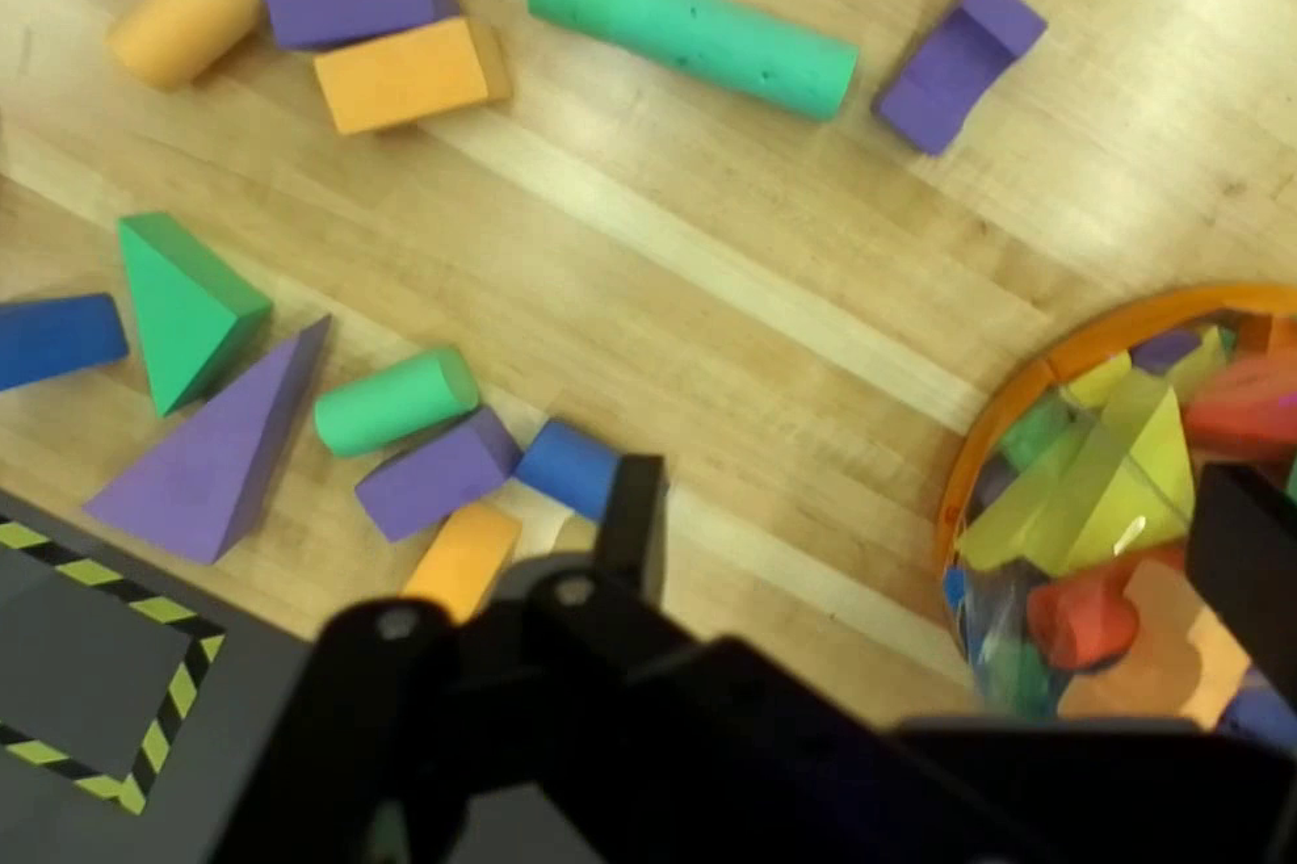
In standard pixel coordinates, does the yellow block at (423, 71) have a smaller x-coordinate than the green cylinder at (704, 34)? -> Yes
A scanner reads this picture one horizontal line at a time, beginning with the bottom line. Which of the green cylinder at (704, 34) or the orange block at (470, 550) does it reach first? -> The orange block
Measuring horizontal pixel position from the image's left edge, is the green cylinder at (704, 34) nearer to that edge than the yellow block at (423, 71)? -> No
